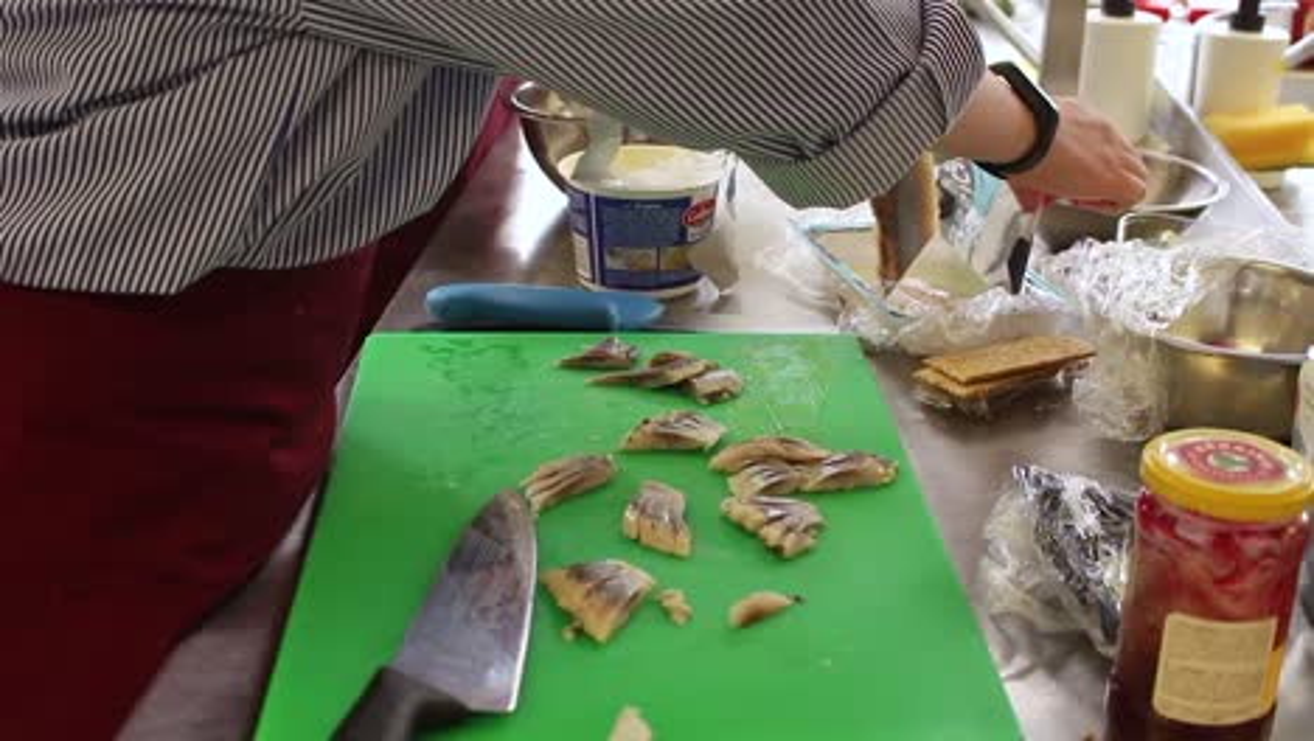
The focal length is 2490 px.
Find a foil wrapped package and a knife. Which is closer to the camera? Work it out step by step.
Foil wrapped package: pixel (1059, 554), depth ≈ 120.4 cm
Knife: pixel (540, 307), depth ≈ 151.9 cm
Compare the depths: 120.4 < 151.9
Closer to the camera: foil wrapped package
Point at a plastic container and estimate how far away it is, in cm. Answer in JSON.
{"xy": [644, 220], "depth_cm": 155.8}
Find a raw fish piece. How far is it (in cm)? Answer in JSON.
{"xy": [767, 453], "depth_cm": 134.7}
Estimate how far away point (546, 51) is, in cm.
124.8
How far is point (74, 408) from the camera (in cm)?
127.7
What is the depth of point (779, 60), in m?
1.256
